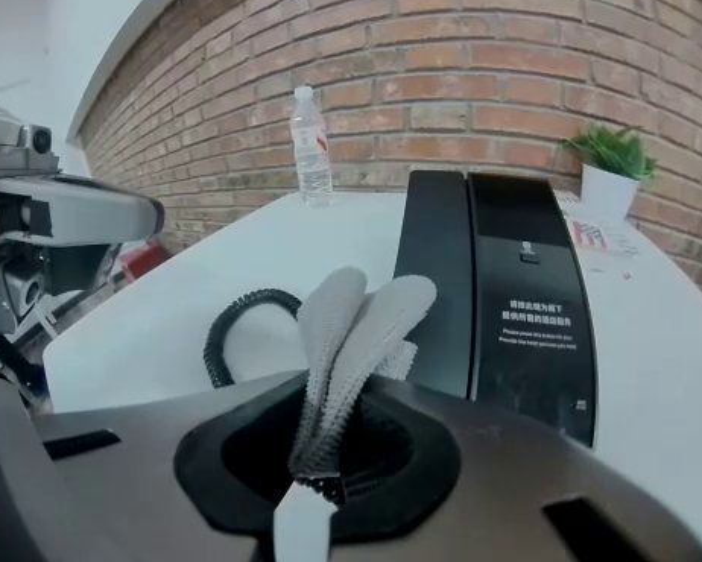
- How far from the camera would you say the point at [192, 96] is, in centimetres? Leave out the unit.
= 49.4
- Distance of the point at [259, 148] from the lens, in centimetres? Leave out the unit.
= 53.7
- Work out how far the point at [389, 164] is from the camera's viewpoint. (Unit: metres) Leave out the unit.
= 0.459
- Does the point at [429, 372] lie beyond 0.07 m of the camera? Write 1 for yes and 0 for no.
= 1
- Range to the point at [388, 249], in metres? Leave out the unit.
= 0.290
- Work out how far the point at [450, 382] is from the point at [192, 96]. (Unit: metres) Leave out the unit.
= 0.931
